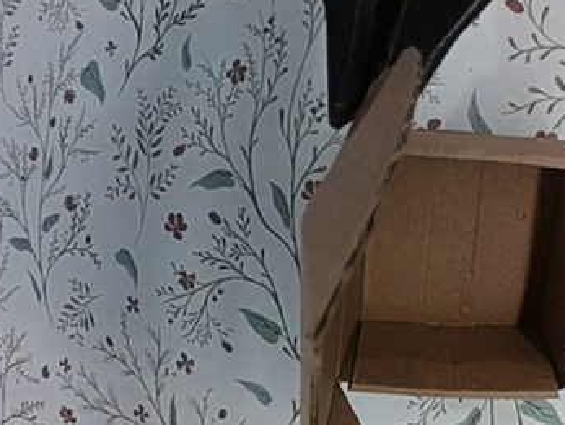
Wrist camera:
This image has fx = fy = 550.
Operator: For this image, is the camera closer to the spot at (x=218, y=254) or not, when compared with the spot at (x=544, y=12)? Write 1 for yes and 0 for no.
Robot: 0
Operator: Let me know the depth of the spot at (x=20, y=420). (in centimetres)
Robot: about 43.5 centimetres
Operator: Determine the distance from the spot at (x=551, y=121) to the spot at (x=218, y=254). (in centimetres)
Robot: about 21.1 centimetres
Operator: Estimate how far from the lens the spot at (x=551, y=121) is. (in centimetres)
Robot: about 26.9 centimetres
